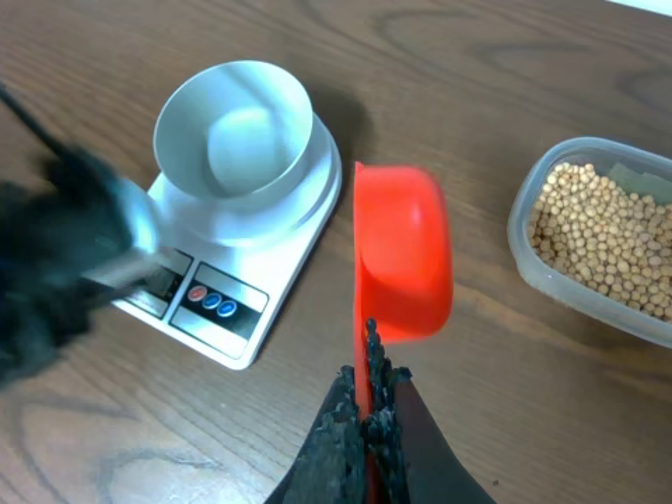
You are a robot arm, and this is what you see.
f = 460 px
What depth does the camera see the surface at (3, 268) at? 227 millimetres
Distance of the surface at (352, 128) from the lens? 420 millimetres
ok so the surface at (525, 174) and the surface at (604, 339), which one is further away from the camera in this shot the surface at (525, 174)
In this picture, how far from the camera is the surface at (73, 455)? 356 millimetres
Compute the norm of the vector from the surface at (525, 174) to the surface at (352, 128). 160 millimetres
